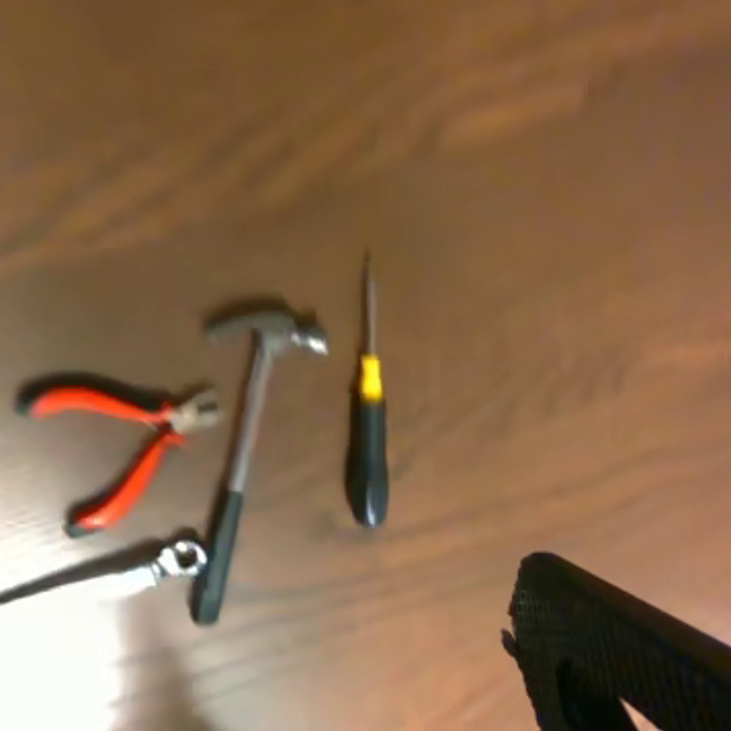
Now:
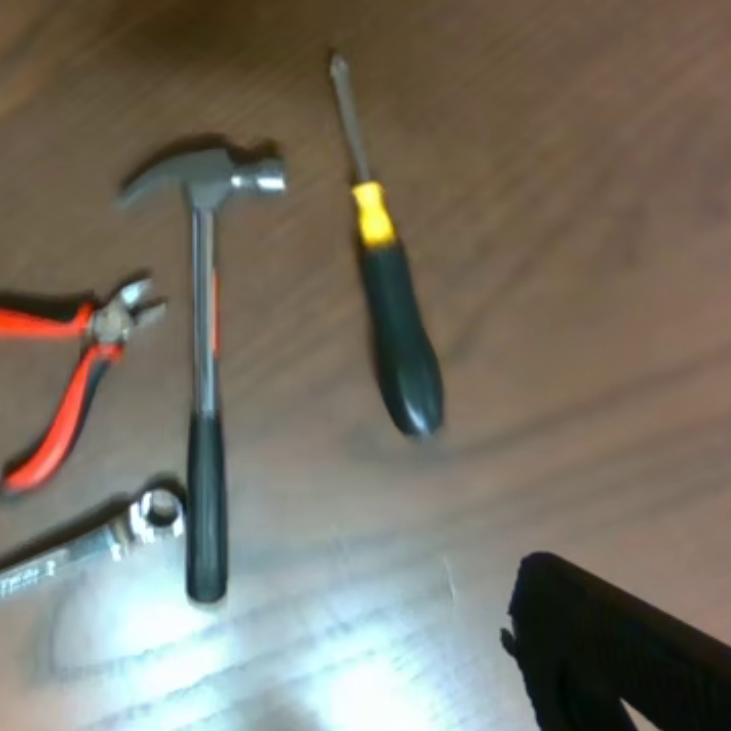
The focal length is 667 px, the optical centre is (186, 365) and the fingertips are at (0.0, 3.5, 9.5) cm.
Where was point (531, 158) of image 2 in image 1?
[463, 359]
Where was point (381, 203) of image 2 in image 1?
[378, 372]
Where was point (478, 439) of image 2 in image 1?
[396, 531]
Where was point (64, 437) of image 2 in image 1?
[134, 494]
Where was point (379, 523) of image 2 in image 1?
[324, 579]
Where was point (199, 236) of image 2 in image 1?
[260, 370]
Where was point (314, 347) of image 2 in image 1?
[308, 455]
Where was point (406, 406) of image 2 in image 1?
[367, 507]
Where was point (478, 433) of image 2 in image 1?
[397, 527]
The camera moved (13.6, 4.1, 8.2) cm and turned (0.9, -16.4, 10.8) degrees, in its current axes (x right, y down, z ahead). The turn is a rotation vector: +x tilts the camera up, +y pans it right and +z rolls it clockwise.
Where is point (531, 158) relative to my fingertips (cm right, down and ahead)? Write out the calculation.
Same point in image 1: (463, 359)
Lens distortion: small
Corrected for the turn = (463, 359) rotated by (-0.9, 16.4, -10.8) degrees = (717, 288)
Parallax in x = 717 - 531 = 186 px
Pixels from centre = 717 - 186 = 531 px
Depth = (focal length * move right - pixels from centre * move ahead) / parallax = (667 * 13.6 - 531 * 8.2) / 186 = (9071.2 - 4354.2) / 186 = 4717 / 186 = 25.4 cm
Right of the camera ≈ 13.3 cm
Down from the camera ≈ -8.0 cm
Offset = (right, down, depth) - fingertips = (13.3, -8.0, 25.4) - (0.0, 3.5, 9.5) = (13.3, -11.5, 15.9) cm
Between the fingers? no
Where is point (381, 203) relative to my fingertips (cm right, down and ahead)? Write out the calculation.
Same point in image 1: (378, 372)
Lens distortion: small
Corrected for the turn = (378, 372) rotated by (-0.9, 16.4, -10.8) degrees = (607, 323)
Parallax in x = 607 - 381 = 226 px
Pixels from centre = 607 - 186 = 421 px
Depth = (focal length * move right - pixels from centre * move ahead) / parallax = (667 * 13.6 - 421 * 8.2) / 226 = (9071.2 - 3452.2) / 226 = 5619 / 226 = 24.9 cm
Right of the camera = (x - centre x) * depth / focal length = (381 - 186) * 24.9 / 667 = 7.3 cm
Down from the camera = (y - centre y) * depth / focal length = (203 - 365) * 24.9 / 667 = -6.0 cm
Offset = (right, down, depth) - fingertips = (7.3, -6.0, 24.9) - (0.0, 3.5, 9.5) = (7.3, -9.5, 15.4) cm
Between the fingers? no
